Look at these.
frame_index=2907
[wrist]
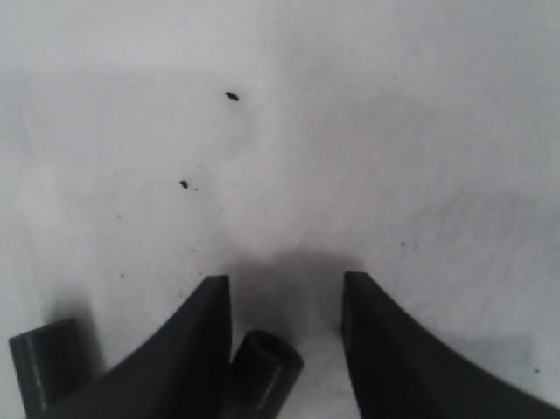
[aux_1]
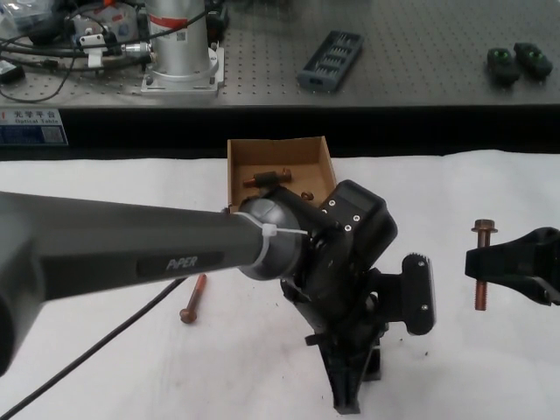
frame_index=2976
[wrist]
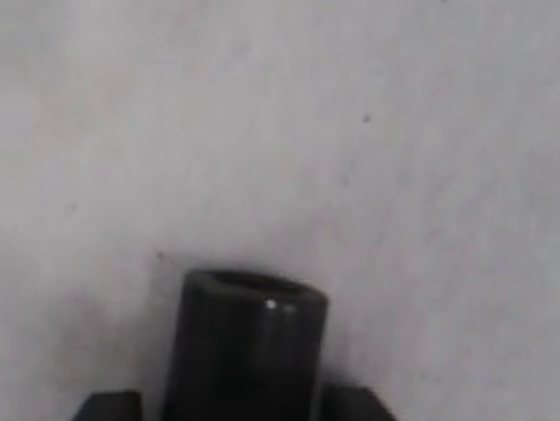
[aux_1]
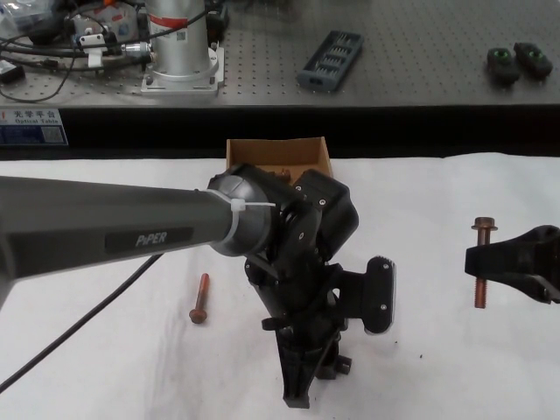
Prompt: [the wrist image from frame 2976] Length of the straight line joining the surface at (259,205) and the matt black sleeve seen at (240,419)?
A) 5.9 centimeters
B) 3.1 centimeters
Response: B)

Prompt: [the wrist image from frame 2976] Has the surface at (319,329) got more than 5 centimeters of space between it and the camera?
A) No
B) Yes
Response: B)

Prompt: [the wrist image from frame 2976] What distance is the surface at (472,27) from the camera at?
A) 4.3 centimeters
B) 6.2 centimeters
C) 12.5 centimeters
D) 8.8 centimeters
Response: C)

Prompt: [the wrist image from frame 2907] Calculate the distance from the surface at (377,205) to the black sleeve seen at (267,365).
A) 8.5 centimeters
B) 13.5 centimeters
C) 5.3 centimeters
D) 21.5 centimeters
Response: C)

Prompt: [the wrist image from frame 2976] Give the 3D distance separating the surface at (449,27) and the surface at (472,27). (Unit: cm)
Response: 0.3 centimeters

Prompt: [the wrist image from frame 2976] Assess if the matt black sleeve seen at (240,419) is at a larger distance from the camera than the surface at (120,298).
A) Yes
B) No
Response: B)

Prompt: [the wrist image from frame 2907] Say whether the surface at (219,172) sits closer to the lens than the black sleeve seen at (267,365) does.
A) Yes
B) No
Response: B)

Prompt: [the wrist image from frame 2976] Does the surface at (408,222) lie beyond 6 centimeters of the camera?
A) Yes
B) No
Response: A)

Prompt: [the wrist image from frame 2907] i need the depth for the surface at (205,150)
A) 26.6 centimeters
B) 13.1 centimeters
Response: B)

